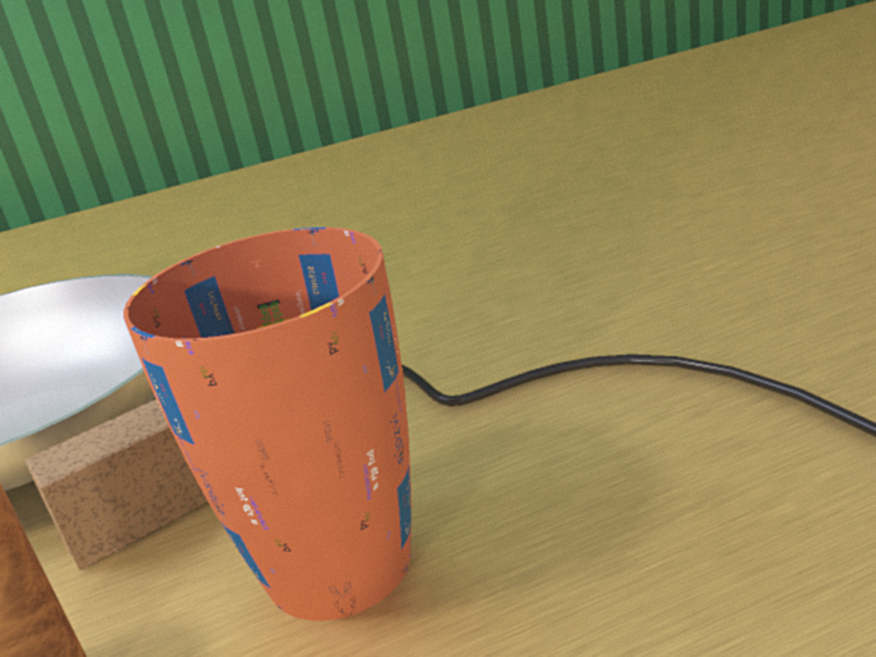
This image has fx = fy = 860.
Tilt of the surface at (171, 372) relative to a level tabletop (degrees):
89
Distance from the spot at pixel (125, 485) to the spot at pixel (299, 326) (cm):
15.2
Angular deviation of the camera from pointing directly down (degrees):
63
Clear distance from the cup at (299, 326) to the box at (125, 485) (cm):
4.2
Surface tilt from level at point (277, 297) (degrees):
87
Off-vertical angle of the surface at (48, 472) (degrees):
89
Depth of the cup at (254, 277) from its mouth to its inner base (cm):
10.9
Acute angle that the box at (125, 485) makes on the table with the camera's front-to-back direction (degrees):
58
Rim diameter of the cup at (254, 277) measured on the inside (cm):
7.7
